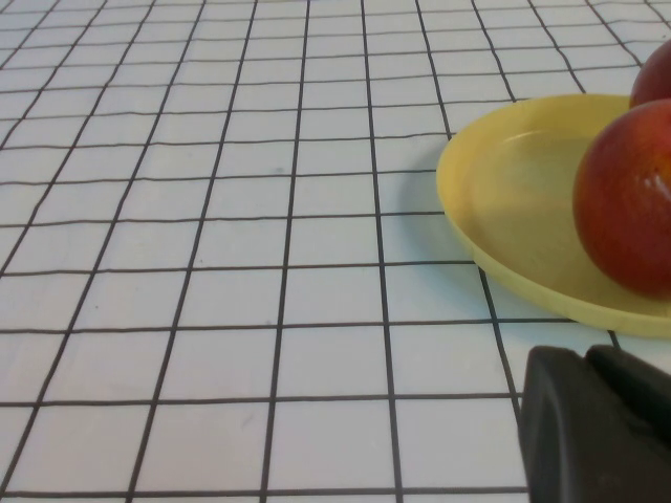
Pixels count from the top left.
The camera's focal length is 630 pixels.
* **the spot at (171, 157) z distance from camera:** 0.39 meters
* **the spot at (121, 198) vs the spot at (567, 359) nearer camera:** the spot at (567, 359)
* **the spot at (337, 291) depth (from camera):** 0.30 meters
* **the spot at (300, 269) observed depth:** 0.31 meters
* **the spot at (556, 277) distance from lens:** 0.29 meters
